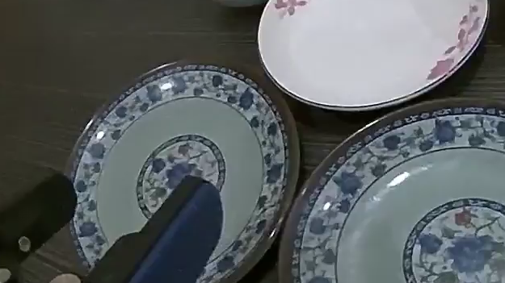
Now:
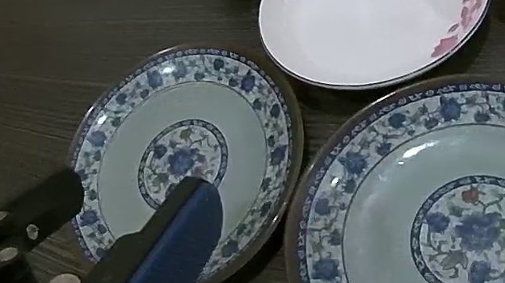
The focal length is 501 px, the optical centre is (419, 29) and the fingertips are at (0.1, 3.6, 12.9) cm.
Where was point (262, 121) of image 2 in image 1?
[260, 138]
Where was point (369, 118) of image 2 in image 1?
[364, 139]
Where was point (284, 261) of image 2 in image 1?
[277, 278]
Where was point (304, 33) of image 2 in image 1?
[302, 52]
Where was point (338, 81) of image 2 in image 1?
[335, 102]
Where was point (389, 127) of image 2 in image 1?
[384, 149]
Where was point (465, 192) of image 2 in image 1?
[457, 214]
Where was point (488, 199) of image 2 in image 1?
[480, 222]
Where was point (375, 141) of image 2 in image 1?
[370, 162]
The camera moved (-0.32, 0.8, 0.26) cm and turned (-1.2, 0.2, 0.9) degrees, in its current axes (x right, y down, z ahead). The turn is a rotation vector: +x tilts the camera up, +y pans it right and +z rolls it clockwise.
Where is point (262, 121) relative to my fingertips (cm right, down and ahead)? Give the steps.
Match in image 1: (260, 138)
Lens distortion: too large to triangulate
Depth ≈ 31.4 cm
Right of the camera ≈ -10.3 cm
Down from the camera ≈ 6.0 cm
Offset = (right, down, depth) − fingertips = (-10.3, 6.0, 31.4) − (0.1, 3.6, 12.9) = (-10.4, 2.4, 18.5) cm
Between the fingers? no
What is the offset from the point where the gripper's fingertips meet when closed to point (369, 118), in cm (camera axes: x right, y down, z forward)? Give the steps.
Match in image 1: (364, 139)
Lens distortion: too large to triangulate
Depth ≈ 29.4 cm
Right of the camera = (x − centre x) × depth / focal length = (369 − 419) × 29.4 / 501 = -2.9 cm
Down from the camera = (y − centre y) × depth / focal length = (118 − 29) × 29.4 / 501 = 5.2 cm
Offset = (right, down, depth) − fingertips = (-2.9, 5.2, 29.4) − (0.1, 3.6, 12.9) = (-3.0, 1.6, 16.5) cm
Between the fingers? no
